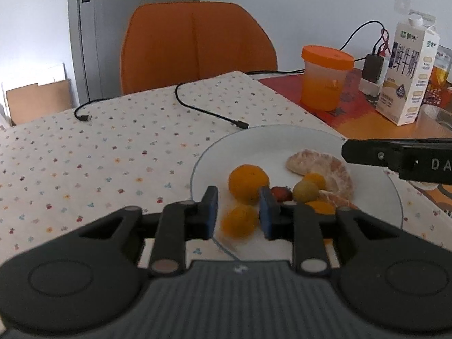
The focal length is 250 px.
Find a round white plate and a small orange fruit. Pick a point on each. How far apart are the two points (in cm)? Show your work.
Round white plate: at (253, 143), depth ≈ 29.4 cm
Small orange fruit: at (239, 220), depth ≈ 20.3 cm
Offset in the image plane ≈ 6.3 cm
Depth offset = 29.4 - 20.3 = 9.1 cm
Total distance = √(offset in the image plane² + depth offset²) = √(6.3² + 9.1²) = 11.1 cm
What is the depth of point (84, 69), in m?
1.34
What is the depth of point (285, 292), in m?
0.05
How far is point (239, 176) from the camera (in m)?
0.23
